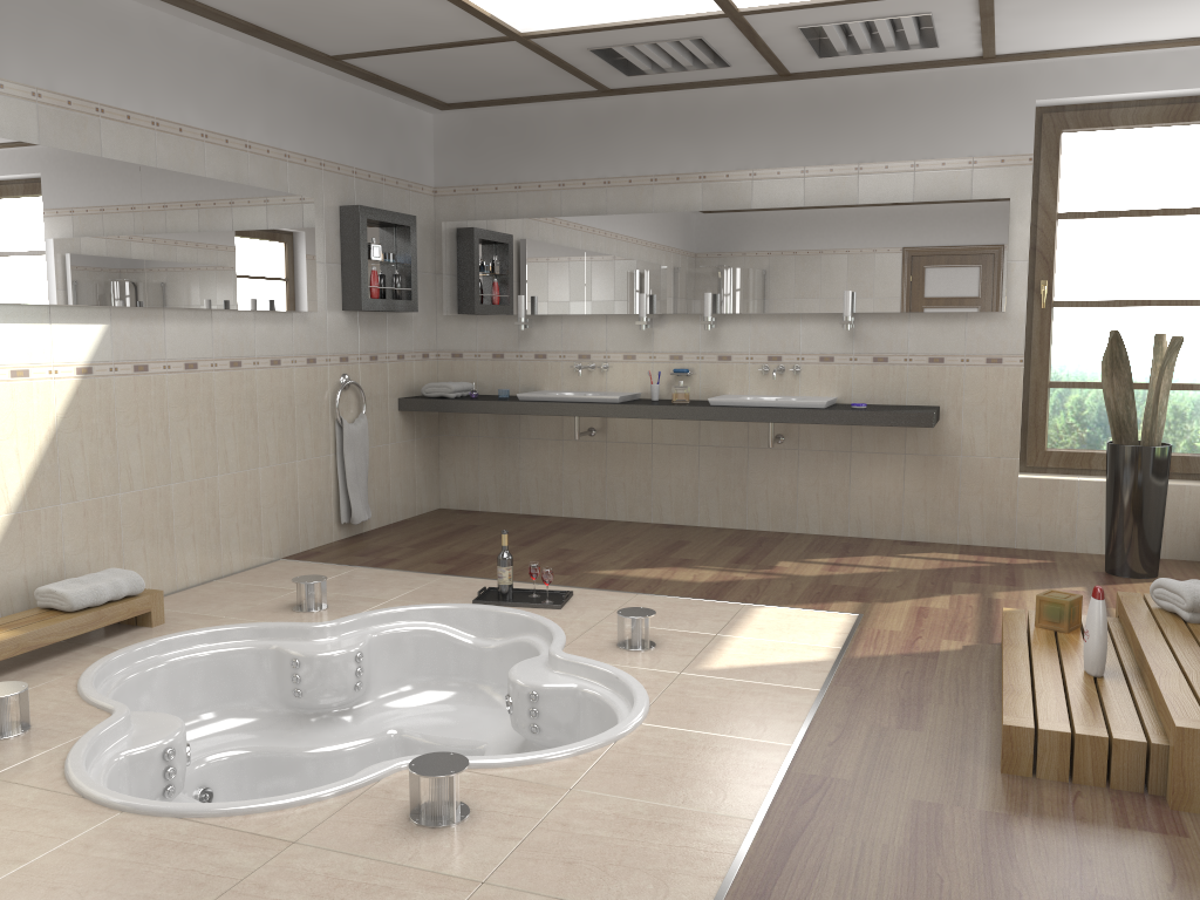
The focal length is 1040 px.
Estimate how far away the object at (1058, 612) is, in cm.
373.5
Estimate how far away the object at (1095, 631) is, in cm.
323.1
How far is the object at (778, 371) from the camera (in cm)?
603.4
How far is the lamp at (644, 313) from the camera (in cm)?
623.8
